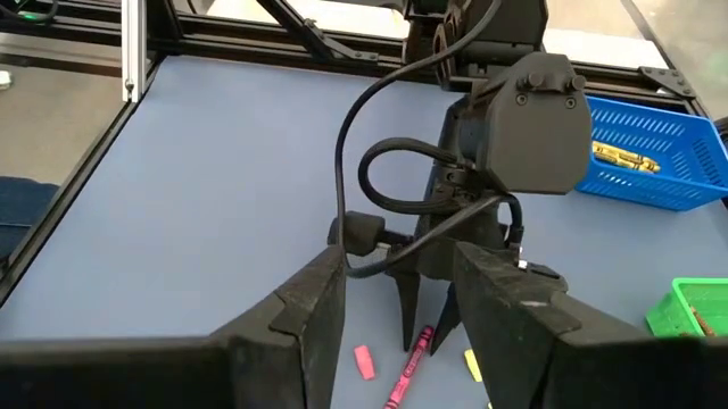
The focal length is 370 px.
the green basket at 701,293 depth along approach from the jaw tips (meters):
0.175
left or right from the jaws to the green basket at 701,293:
right
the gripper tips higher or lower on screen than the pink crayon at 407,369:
higher
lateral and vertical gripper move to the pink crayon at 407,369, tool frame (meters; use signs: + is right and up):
0.026, -0.178
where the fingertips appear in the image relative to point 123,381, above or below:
above
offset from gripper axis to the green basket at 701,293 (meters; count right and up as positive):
0.282, -0.129
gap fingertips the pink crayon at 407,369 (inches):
9.0
